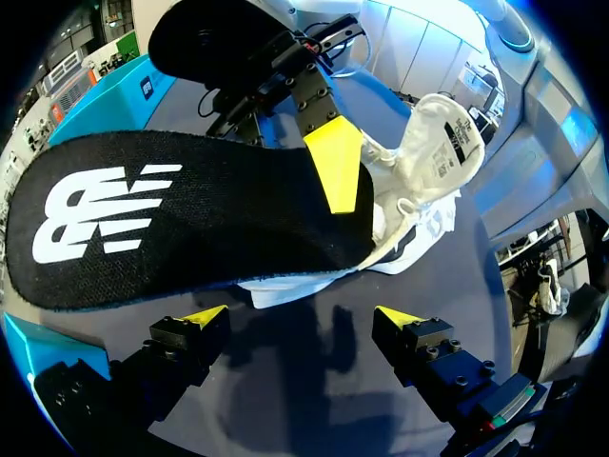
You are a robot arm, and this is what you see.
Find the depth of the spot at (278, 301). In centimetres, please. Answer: Roughly 18.3 centimetres from the viewpoint.
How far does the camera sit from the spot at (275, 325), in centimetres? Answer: It's 18.3 centimetres away.
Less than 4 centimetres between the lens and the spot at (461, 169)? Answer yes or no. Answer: no
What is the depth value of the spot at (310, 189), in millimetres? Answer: Somewhere near 88 millimetres.
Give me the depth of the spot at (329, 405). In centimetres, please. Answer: The camera is 15.0 centimetres from the spot at (329, 405).
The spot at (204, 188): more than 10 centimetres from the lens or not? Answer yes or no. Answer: no
